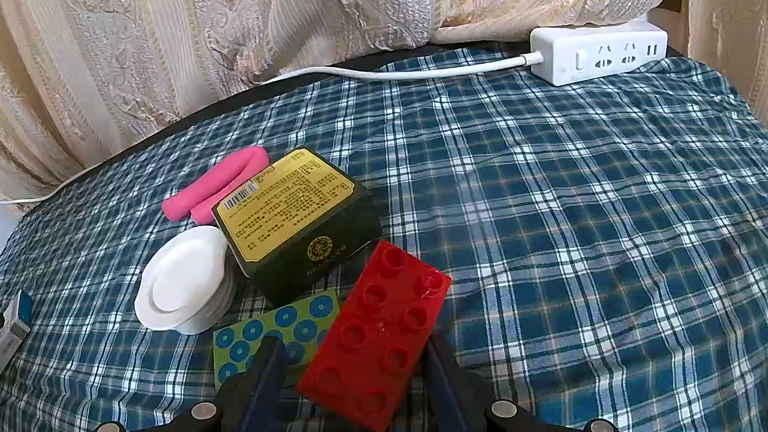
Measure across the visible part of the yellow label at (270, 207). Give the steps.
True size ≈ 5.9 cm
Edge pixels: (230, 237), (330, 166)
Apparent size = sqrt((330 - 230)^2 + (237 - 166)^2) = 123 px
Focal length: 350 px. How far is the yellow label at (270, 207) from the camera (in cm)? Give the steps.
Distance from the camera = focal length * true size / apparent size = 350 * 5.9 / 123 = 16.8 cm
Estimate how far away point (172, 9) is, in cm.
26.1
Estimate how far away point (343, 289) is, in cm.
15.8
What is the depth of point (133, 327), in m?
0.18
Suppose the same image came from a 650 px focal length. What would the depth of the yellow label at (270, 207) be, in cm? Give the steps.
Distance from the camera = focal length * true size / apparent size = 650 * 5.9 / 123 = 31.2 cm
